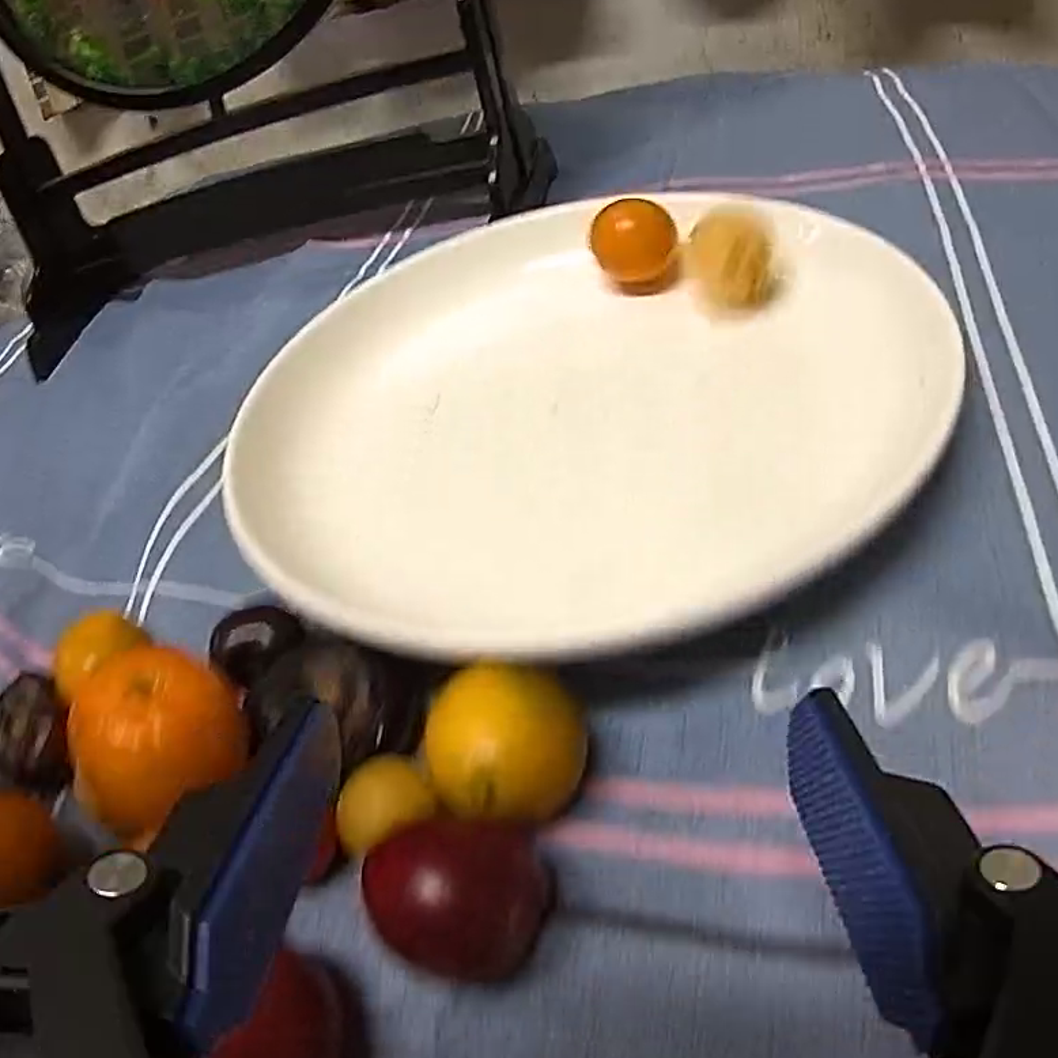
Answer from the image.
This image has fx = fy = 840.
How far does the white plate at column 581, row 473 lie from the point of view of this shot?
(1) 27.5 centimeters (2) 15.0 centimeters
1
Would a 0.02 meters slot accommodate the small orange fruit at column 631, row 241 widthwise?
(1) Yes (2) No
2
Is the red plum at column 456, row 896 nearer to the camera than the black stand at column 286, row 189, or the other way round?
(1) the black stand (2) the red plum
2
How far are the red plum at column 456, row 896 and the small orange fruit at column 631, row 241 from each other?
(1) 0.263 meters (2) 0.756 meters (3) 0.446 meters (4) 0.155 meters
1
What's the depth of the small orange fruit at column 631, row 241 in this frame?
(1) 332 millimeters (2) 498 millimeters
1
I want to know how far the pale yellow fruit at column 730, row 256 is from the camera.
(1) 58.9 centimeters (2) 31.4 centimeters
2
